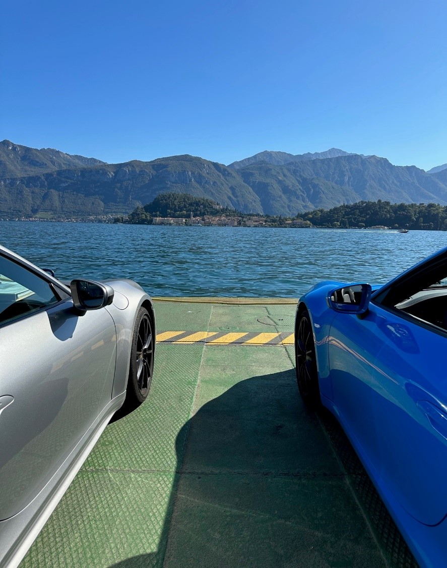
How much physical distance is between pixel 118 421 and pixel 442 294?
90.0 inches

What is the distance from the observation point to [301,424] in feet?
9.12

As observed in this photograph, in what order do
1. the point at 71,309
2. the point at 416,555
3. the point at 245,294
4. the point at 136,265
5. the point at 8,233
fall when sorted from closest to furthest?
the point at 416,555
the point at 71,309
the point at 245,294
the point at 136,265
the point at 8,233

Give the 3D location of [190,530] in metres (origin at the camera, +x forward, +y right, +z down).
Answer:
(1.78, -0.15, 1.12)

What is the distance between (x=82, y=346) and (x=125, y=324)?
2.32 ft

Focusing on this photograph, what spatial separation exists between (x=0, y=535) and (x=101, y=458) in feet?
4.00

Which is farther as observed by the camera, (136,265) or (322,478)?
(136,265)

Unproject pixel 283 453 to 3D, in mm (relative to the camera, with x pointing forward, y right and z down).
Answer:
(2412, 372, 1044)

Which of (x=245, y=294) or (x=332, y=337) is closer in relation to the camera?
(x=332, y=337)

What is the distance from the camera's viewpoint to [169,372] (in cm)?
371

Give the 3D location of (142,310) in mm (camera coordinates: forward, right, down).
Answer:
(2967, -611, 200)

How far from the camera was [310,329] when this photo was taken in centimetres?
293

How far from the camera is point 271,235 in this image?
7544cm

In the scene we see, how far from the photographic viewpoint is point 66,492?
205cm

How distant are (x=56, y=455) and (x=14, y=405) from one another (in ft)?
1.49

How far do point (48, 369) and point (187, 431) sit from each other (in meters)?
1.43

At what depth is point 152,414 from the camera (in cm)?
288

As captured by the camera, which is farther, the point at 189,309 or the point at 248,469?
the point at 189,309

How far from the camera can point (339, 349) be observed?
2.21 meters

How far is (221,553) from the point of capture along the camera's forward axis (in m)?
1.66

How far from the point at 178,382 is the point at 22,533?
87.2 inches

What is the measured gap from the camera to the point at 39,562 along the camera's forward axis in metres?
1.60

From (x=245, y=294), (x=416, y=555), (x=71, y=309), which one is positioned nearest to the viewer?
(x=416, y=555)
